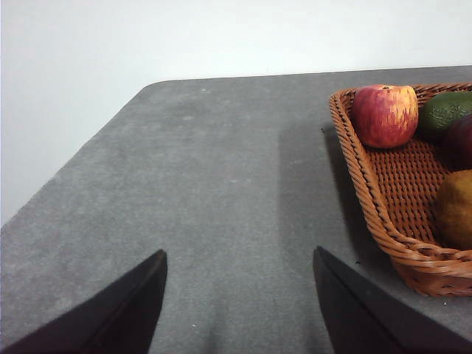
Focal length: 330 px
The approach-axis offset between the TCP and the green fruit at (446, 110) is 26.0 cm.
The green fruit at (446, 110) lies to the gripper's right.
